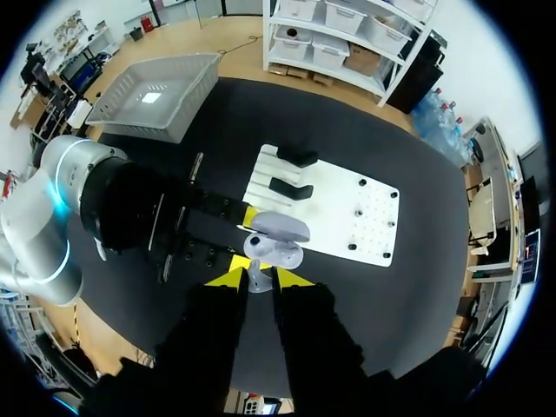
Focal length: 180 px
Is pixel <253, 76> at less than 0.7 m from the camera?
No.
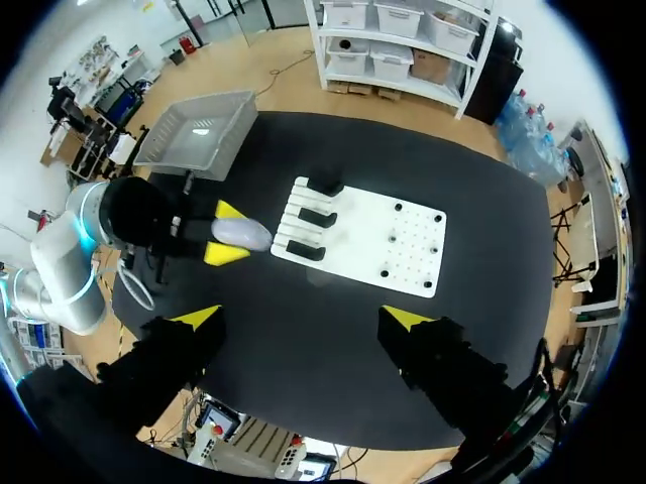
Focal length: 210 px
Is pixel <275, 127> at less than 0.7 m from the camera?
Yes.
